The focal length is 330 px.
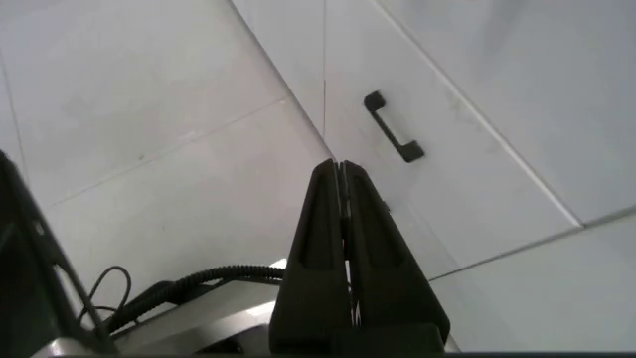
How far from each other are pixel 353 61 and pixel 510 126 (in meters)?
0.28

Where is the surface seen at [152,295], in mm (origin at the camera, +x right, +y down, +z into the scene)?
(-279, 200, 554)

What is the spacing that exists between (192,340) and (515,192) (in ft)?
1.66

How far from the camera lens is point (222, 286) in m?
0.56

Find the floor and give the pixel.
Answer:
[130, 109]

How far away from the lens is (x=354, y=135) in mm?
649

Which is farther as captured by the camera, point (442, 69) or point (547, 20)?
point (442, 69)

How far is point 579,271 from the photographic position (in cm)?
27.0

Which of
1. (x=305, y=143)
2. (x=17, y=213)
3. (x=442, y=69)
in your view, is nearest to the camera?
(x=17, y=213)

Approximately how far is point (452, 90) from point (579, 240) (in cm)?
16.3

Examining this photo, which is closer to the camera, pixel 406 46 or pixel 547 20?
pixel 547 20

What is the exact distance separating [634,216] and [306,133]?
63.9 cm

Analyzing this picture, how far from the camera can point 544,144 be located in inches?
9.52

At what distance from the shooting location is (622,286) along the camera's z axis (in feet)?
0.78

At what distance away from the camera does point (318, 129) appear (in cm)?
75.7

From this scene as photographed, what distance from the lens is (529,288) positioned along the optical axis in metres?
0.35

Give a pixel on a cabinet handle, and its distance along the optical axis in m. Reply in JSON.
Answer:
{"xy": [410, 151], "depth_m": 0.439}

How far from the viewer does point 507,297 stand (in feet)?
1.32

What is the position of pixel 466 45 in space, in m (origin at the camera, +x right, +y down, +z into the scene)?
(0.123, -0.109, 0.264)
